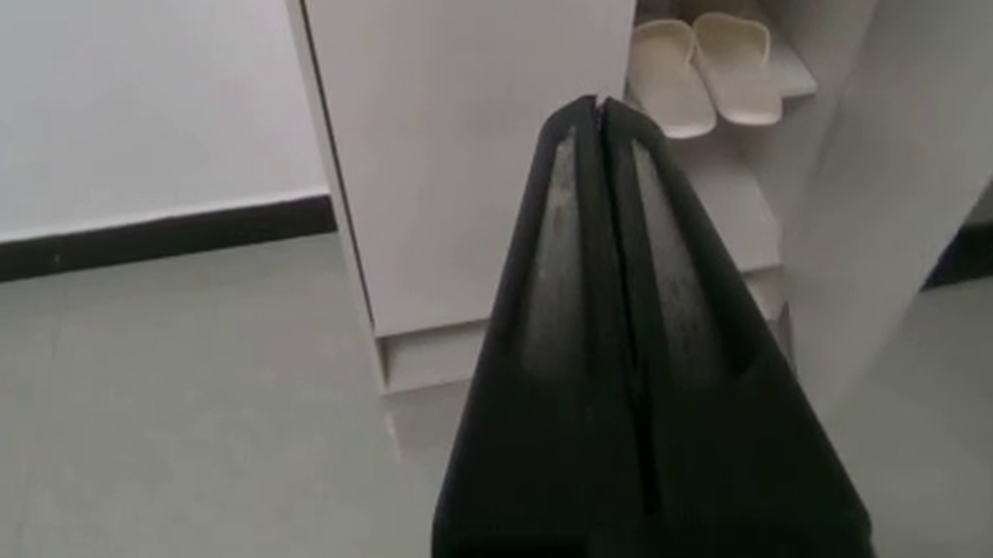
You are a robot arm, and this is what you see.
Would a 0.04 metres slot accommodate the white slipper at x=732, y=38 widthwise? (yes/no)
No

